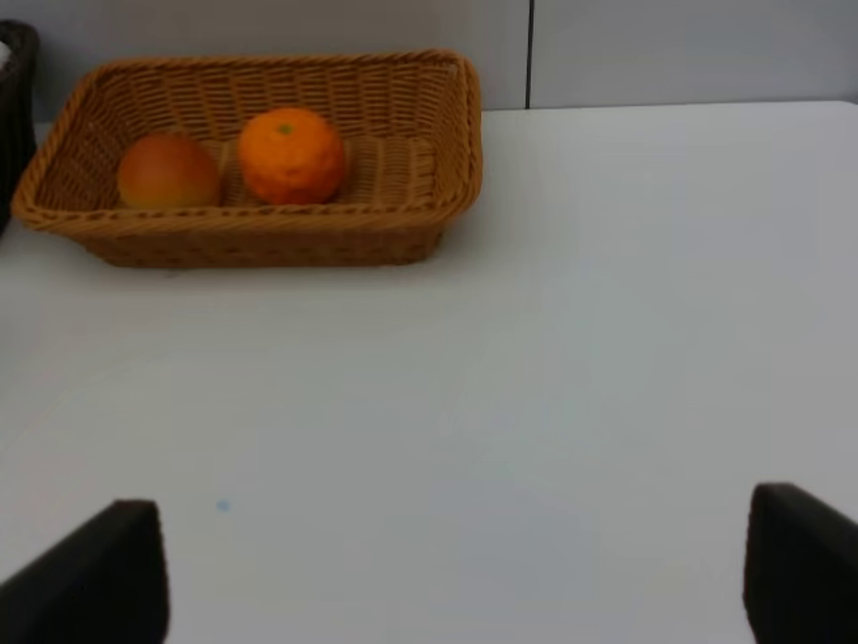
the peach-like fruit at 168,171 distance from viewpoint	55 cm
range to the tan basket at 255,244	53 cm
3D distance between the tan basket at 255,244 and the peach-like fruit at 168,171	8 cm
